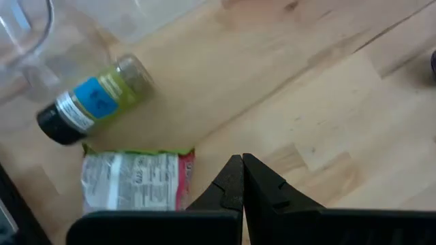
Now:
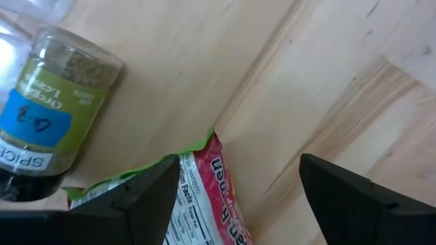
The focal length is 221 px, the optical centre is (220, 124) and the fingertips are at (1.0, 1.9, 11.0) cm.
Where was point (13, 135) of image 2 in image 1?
[82, 103]
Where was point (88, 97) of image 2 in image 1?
[132, 99]
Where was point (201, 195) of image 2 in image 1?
[174, 179]
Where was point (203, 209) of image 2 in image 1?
[173, 187]
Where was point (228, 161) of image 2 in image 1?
[195, 167]
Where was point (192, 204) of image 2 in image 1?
[167, 182]
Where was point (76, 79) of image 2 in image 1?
[132, 87]
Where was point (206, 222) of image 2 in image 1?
[171, 195]
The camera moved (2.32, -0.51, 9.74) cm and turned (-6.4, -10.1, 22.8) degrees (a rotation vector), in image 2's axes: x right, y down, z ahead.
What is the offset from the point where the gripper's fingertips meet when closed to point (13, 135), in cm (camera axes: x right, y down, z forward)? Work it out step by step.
Match in image 1: (82, 103)
Lens distortion: small
Without the rotation = (82, 103) rotated by (6.4, 10.1, -22.8) degrees = (128, 125)
Parallax in x = 128 - 13 = 115 px
Pixels from centre = 128 - 220 = -92 px
Depth = (focal length × move right - pixels from centre × move ahead) / parallax = (221 × 2.32 - (-92) × 9.74) / 115 = (512.72 - (-896.08)) / 115 = 1408.8 / 115 = 12.3 cm
Right of the camera ≈ -11.7 cm
Down from the camera ≈ 0.6 cm
From the fingertips = (right, down, depth) - fingertips = (-11.7, 0.6, 12.3) - (1.0, 1.9, 11.0) = (-12.7, -1.3, 1.3) cm
Between the fingers? no
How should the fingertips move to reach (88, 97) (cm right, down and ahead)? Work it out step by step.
Match in image 1: (132, 99)
Lens distortion: small
Without the rotation = (132, 99) rotated by (6.4, 10.1, -22.8) degrees = (166, 104)
Parallax in x = 166 - 88 = 78 px
Pixels from centre = 166 - 220 = -54 px
Depth = (focal length × move right - pixels from centre × move ahead) / parallax = (221 × 2.32 - (-54) × 9.74) / 78 = (512.72 - (-525.96)) / 78 = 1038.68 / 78 = 13.3 cm
Right of the camera = (x - centre x) × depth / focal length = (88 - 220) × 13.3 / 221 = -7.9 cm
Down from the camera = (y - centre y) × depth / focal length = (97 - 124) × 13.3 / 221 = -1.6 cm
From the fingertips = (right, down, depth) - fingertips = (-7.9, -1.6, 13.3) - (1.0, 1.9, 11.0) = (-8.9, -3.5, 2.3) cm
Between the fingers? no
